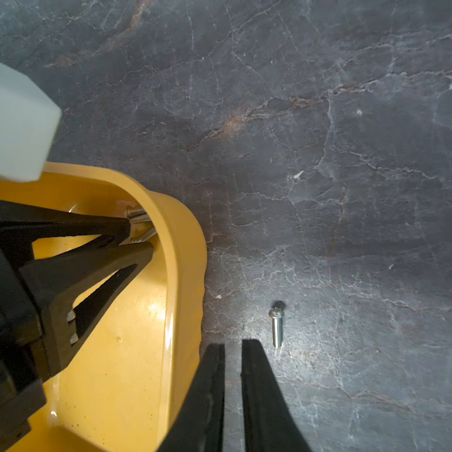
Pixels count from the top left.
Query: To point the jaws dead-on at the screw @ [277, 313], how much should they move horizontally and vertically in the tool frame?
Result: Move the gripper 0.028 m to the right and 0.035 m down.
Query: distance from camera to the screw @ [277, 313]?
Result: I'd estimate 0.163 m.
